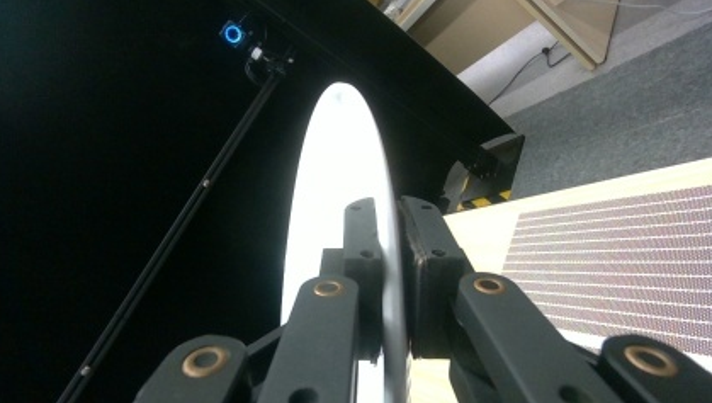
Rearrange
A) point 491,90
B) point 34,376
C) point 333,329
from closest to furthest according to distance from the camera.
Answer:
point 333,329 < point 34,376 < point 491,90

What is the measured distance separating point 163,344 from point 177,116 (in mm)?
738

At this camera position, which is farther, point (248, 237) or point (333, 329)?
point (248, 237)

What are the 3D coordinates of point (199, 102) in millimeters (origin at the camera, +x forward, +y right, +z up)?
(1290, -549, 346)

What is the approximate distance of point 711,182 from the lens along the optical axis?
1.073 ft

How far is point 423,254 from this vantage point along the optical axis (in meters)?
0.078

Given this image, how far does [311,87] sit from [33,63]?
34.47 inches

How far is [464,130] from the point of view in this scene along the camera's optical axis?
1.575 metres

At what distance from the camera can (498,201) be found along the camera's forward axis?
5.103 feet

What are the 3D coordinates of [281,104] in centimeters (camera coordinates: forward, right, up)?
(141.4, -28.7, 37.1)

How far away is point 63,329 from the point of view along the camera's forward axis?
1.030 m

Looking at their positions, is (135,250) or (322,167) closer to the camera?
(322,167)

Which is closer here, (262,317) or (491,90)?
(262,317)

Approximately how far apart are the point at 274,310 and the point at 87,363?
1.773 ft

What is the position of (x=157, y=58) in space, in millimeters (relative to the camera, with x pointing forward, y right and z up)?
(1243, -675, 485)

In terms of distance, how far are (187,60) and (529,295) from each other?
4.319 ft

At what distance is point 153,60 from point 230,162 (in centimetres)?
42.1

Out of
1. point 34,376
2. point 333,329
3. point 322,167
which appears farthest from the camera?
point 34,376

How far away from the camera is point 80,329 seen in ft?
3.432

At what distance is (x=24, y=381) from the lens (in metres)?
0.979

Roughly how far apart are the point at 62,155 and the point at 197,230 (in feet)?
1.454

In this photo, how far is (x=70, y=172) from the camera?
109.3cm

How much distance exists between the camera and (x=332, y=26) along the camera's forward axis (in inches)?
54.86
